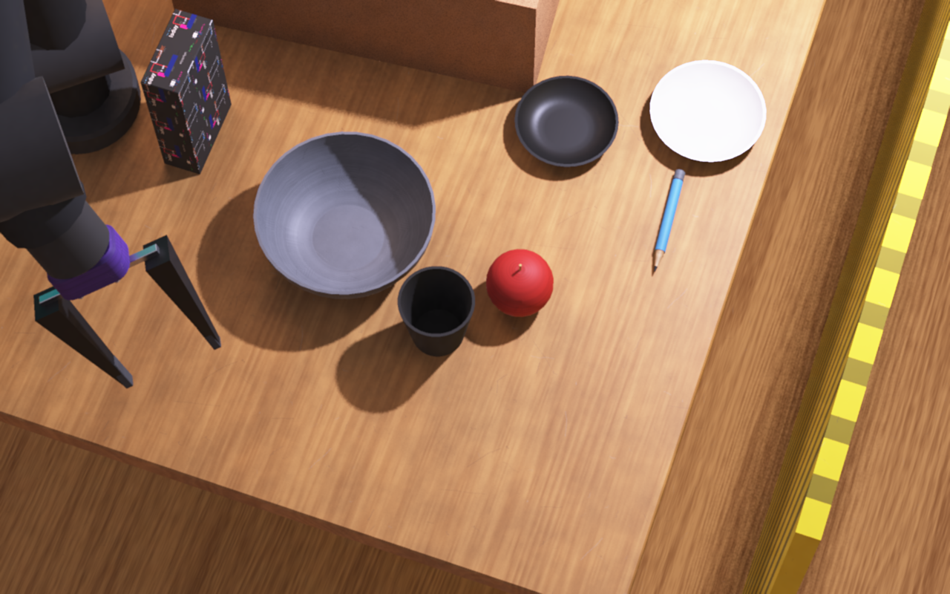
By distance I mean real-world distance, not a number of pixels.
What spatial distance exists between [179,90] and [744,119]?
599 mm

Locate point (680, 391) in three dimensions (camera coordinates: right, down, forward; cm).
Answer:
(20.5, 9.5, 212.7)

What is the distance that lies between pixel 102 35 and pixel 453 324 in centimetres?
45.4

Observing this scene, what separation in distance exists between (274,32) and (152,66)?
231 millimetres

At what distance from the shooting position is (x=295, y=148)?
2.173 metres

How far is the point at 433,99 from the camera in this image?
226.8 cm

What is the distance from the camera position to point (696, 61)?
2.259 metres

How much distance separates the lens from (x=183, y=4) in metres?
2.283

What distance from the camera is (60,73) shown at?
212.0 centimetres

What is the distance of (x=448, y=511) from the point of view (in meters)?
2.076

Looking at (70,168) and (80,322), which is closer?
(70,168)

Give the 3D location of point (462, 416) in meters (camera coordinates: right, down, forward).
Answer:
(-0.012, 0.119, 2.117)

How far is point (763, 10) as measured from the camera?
2311 mm

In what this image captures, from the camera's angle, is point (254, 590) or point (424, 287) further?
point (254, 590)

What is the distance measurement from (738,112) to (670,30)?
0.124 meters

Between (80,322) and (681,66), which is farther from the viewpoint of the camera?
(681,66)

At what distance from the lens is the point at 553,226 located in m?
2.204
